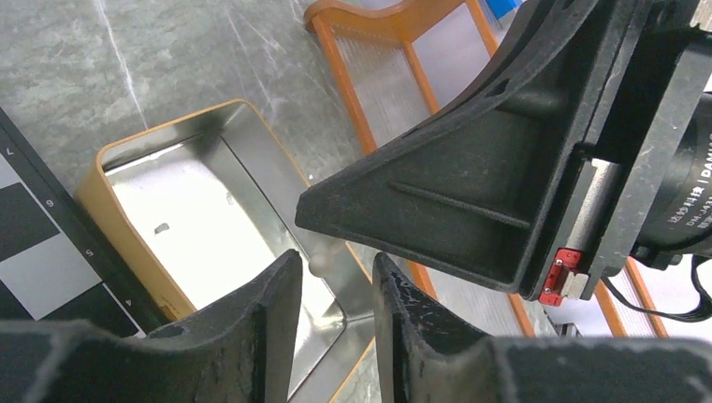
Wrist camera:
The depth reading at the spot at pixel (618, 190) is 4.6 inches.
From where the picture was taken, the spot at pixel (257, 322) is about 3.3 inches away.
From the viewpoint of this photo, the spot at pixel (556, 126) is 4.9 inches away.
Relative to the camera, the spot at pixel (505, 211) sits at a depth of 5.3 inches.
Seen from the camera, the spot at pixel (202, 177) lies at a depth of 11.3 inches.
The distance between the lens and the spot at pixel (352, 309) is 12.8 inches.
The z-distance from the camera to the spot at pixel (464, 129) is 5.2 inches.
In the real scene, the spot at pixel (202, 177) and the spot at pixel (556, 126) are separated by 9.3 inches, point to point.
